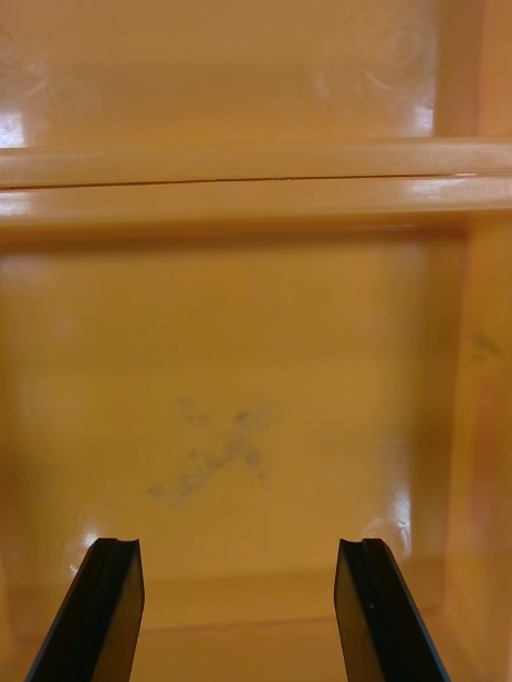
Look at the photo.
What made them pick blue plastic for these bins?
The bins are yellow-orange, not blue.

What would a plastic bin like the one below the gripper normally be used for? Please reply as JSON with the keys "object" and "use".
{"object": "plastic bin", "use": "holding and storing items"}

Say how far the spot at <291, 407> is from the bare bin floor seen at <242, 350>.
47 mm

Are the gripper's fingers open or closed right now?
The gripper is open, with a wide gap between its two fingers.

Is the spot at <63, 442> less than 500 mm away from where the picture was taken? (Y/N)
Y

